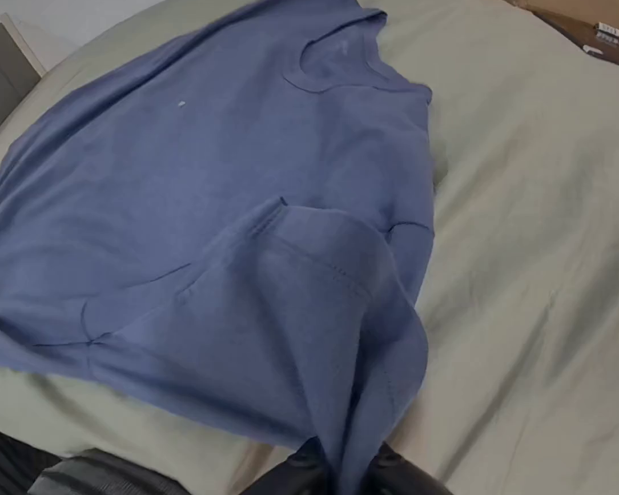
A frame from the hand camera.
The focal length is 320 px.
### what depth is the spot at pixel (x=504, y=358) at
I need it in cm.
11.7

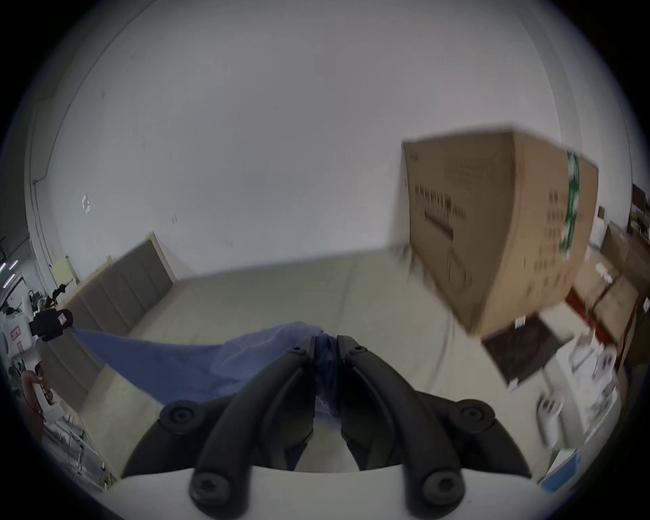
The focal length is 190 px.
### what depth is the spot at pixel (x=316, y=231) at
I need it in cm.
91.1

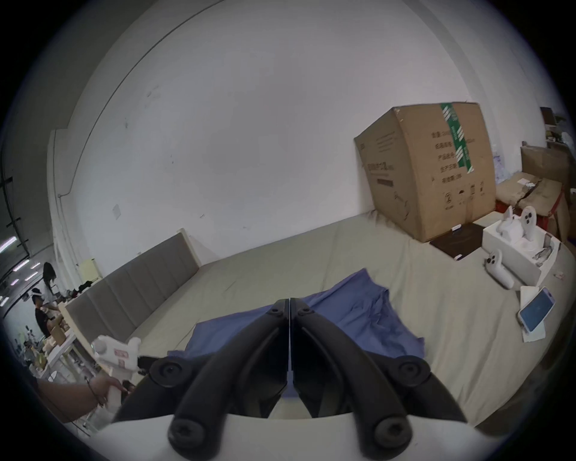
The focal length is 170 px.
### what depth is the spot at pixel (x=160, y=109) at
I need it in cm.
102.2

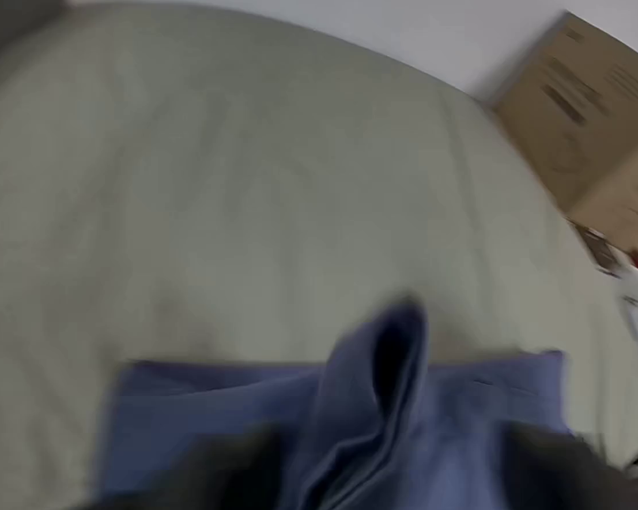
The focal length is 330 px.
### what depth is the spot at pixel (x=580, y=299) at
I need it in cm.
48.2

